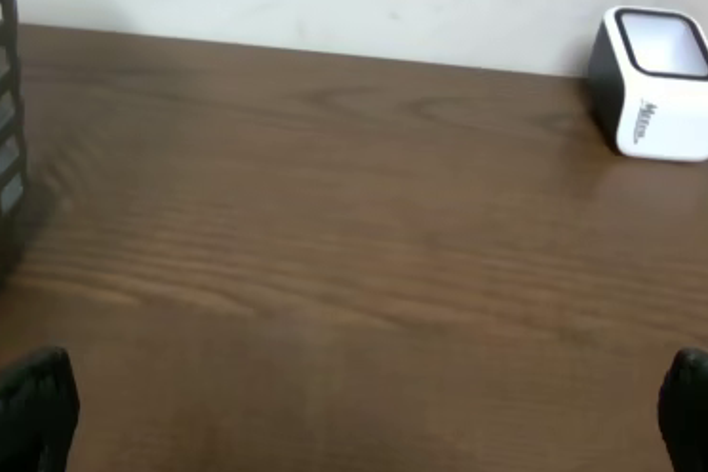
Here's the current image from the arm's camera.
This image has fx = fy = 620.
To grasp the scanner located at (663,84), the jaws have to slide right.
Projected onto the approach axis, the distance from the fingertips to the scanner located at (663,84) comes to 0.371m.
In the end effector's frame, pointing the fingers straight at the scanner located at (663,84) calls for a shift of 0.225m to the right and 0.078m down.
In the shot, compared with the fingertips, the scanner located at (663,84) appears higher.
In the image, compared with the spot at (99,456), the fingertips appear higher.
